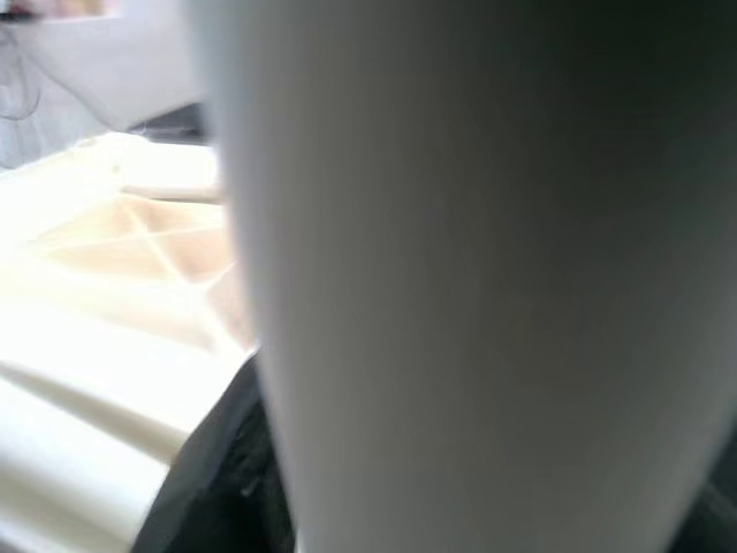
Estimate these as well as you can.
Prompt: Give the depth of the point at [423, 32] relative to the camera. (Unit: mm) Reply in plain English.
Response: The distance between the lens and the point at [423, 32] is 49 mm.

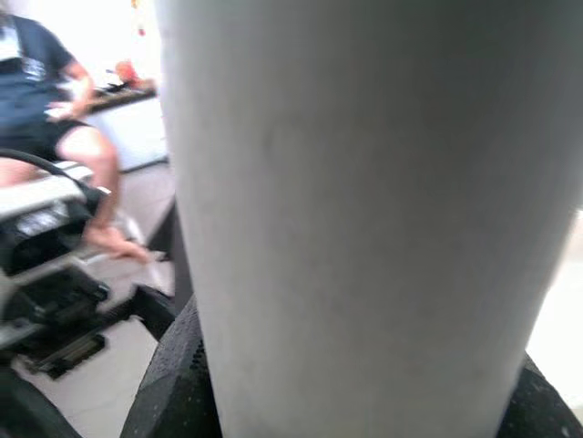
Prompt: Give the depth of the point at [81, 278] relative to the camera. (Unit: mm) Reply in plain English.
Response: The distance between the lens and the point at [81, 278] is 216 mm.

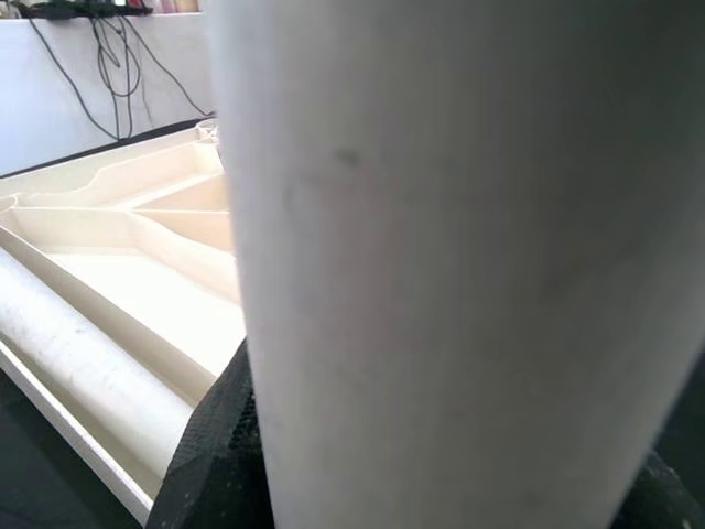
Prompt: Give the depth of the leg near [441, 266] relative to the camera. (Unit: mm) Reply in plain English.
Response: The distance between the lens and the leg near [441, 266] is 51 mm.

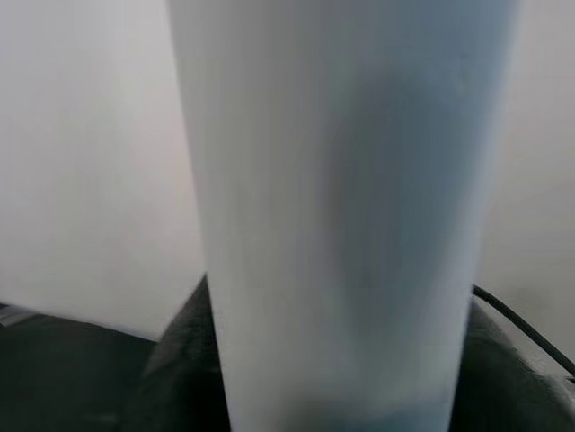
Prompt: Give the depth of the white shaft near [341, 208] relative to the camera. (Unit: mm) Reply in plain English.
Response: The distance between the lens and the white shaft near [341, 208] is 57 mm.

